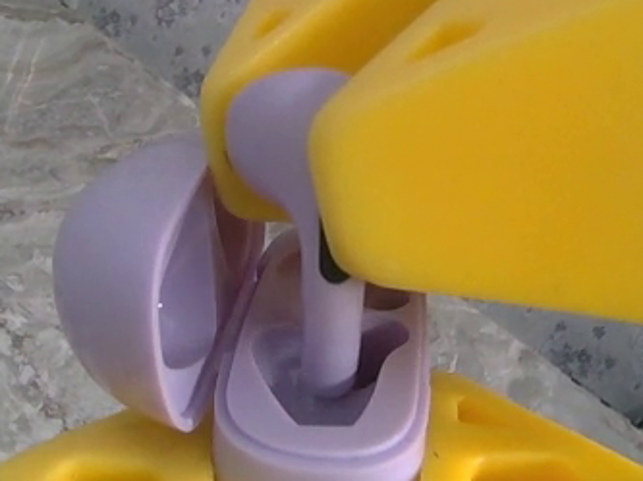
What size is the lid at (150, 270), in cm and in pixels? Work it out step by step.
Real size: about 2.7 cm
Endpoints: (106, 391), (198, 140)
Size in the image = sqrt((198 - 106)^2 + (391 - 140)^2) = 267 px
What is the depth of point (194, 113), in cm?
69.1
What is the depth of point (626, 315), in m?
0.06
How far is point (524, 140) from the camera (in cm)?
5.8
